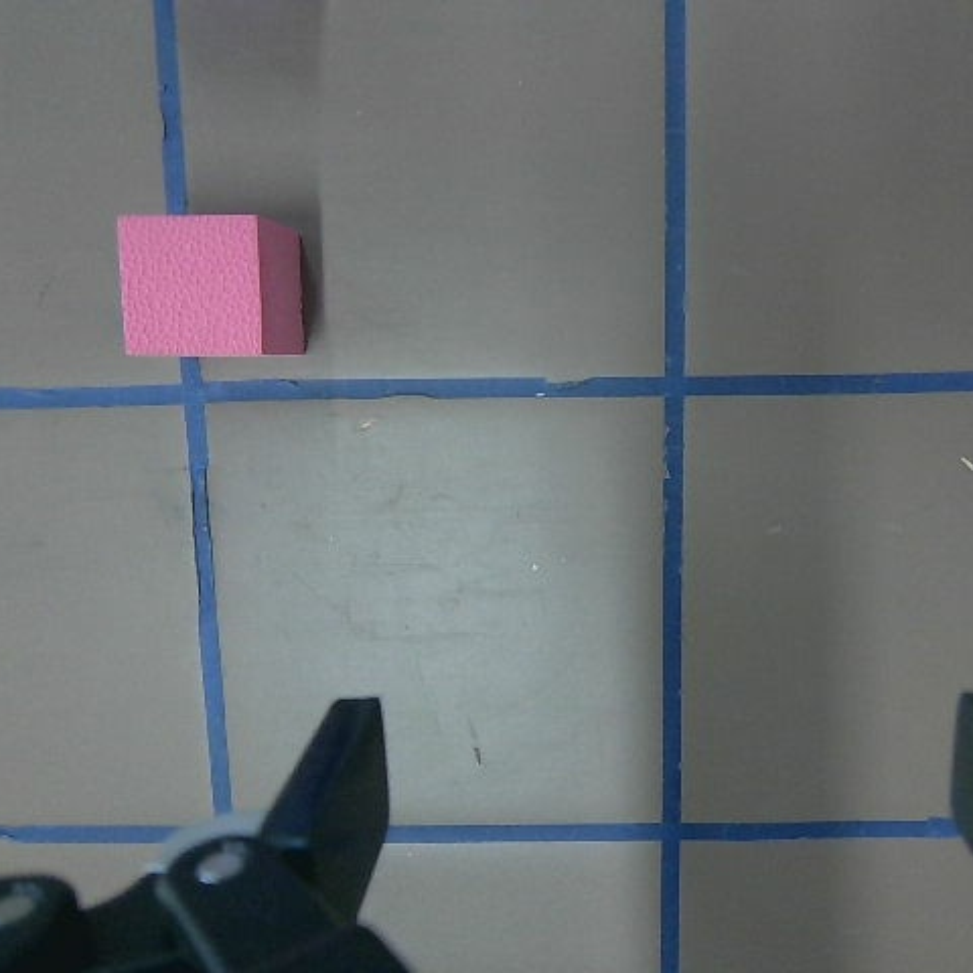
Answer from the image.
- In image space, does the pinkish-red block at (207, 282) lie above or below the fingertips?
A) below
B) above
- B
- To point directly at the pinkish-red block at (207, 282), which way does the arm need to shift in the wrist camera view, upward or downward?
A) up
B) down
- A
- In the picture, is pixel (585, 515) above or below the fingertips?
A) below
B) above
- B
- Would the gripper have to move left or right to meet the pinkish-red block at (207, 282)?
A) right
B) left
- B
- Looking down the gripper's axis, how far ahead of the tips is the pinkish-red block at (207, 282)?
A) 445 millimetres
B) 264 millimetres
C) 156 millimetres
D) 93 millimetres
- B
